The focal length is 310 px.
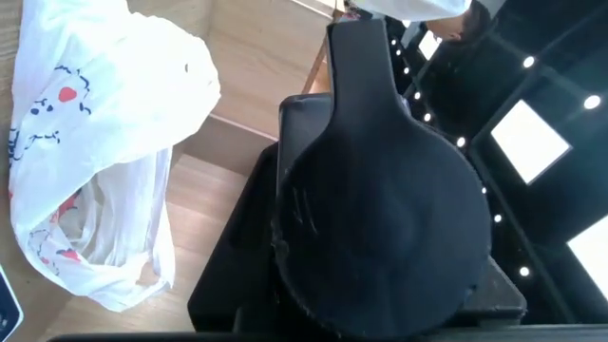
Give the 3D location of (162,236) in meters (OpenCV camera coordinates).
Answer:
(-0.212, 0.102, 0.457)

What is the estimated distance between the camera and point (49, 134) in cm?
25.2

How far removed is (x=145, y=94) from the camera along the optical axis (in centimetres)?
28.0

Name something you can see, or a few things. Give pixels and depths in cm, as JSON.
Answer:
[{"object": "bag", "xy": [95, 133], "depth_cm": 26.1}]

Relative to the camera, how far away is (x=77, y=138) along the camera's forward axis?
0.26 meters

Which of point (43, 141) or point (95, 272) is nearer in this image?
point (43, 141)

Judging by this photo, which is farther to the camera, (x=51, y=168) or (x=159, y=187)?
(x=159, y=187)

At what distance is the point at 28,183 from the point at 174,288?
1.235 feet

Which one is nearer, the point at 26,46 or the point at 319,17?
the point at 26,46

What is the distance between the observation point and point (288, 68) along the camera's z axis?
0.72 m

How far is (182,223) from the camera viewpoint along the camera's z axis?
67.6 cm

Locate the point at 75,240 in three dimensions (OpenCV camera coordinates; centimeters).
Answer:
(-31.6, 10.1, 41.7)

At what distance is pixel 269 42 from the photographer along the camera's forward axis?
2.263ft

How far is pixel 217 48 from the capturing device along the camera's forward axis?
705mm

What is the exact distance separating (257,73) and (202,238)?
39.5 cm

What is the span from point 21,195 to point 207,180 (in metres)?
0.55

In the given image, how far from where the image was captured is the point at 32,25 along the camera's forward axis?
0.23 m

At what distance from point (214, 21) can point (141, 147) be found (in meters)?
0.49
